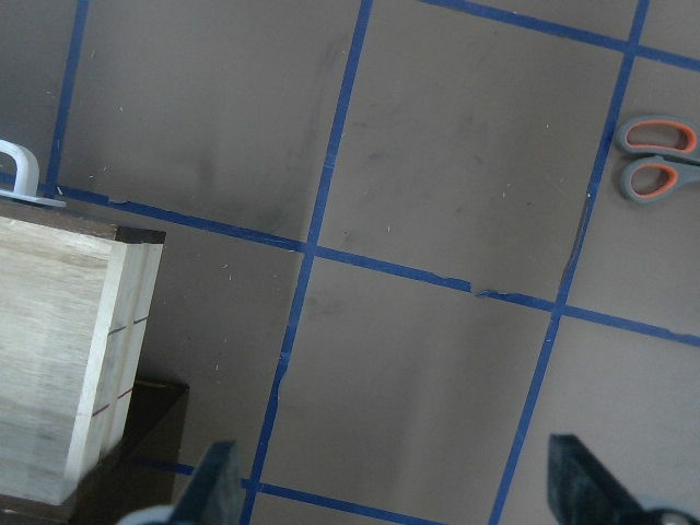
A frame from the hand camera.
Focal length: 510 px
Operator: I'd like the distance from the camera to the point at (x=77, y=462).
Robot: About 306 mm
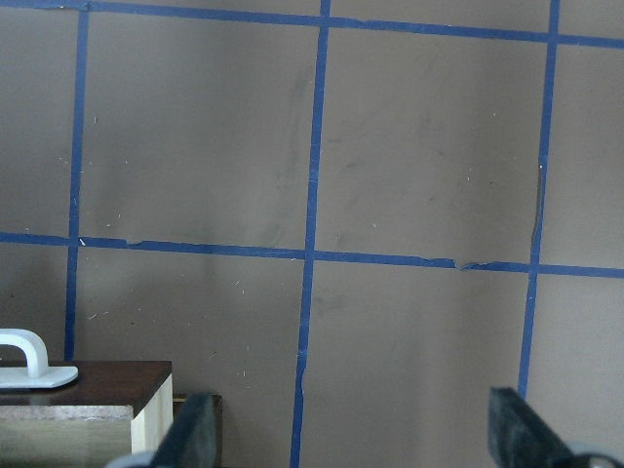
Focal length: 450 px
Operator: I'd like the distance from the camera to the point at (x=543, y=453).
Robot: About 110 mm
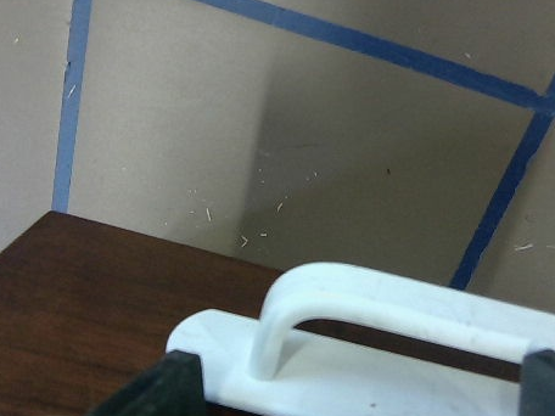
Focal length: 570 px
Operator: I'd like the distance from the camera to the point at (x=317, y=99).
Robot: About 292 mm
